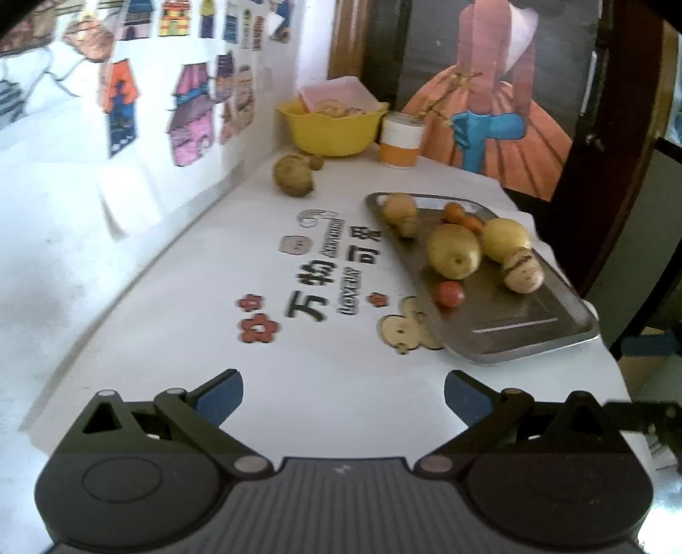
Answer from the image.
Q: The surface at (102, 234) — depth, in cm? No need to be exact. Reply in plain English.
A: The surface at (102, 234) sits 20 cm from the camera.
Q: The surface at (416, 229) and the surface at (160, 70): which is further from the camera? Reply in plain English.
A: Between the surface at (416, 229) and the surface at (160, 70), the more distant from the lens is the surface at (416, 229).
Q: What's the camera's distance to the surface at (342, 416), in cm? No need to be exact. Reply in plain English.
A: Looking through the camera, the surface at (342, 416) is about 19 cm away.
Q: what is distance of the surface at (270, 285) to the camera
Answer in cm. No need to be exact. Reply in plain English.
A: The surface at (270, 285) lies at roughly 27 cm from the camera.
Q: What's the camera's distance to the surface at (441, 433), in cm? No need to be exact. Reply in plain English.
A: The surface at (441, 433) sits 18 cm from the camera.
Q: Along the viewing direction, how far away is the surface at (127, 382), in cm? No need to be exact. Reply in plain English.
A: The estimated depth of the surface at (127, 382) from the camera is 17 cm.
